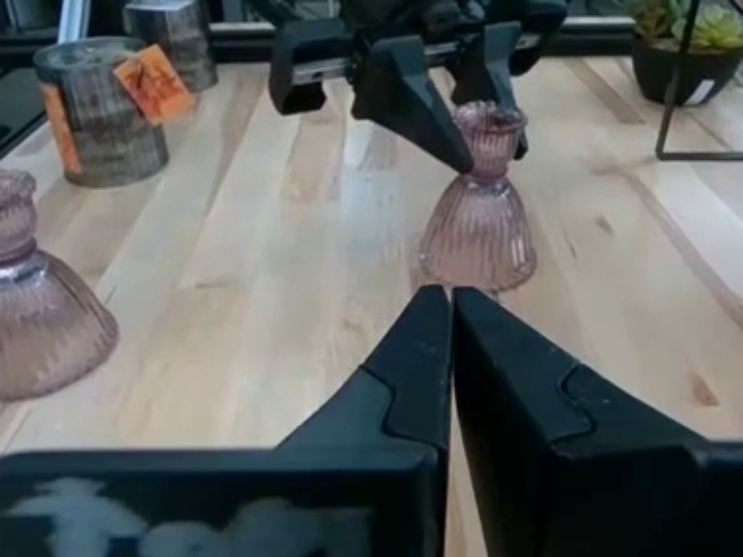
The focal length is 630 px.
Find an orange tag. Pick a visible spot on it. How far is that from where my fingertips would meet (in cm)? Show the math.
Where the fingertips would meet: pixel (461, 319), depth ~ 10.9 cm
Orange tag: pixel (148, 78), depth ~ 44.0 cm
Ahead = object depth - fingertip depth = 44.0 - 10.9 = 33.1 cm
Right of the fingertips ~ -18.7 cm
Down from the fingertips ~ -11.2 cm
Straight-line distance = sqrt(ahead**2 + right**2 + down**2) = sqrt(33.1**2 + (-18.7)**2 + (-11.2)**2) = 39.6 cm
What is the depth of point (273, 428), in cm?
26.4
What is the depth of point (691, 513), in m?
0.039
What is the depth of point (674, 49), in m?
0.558
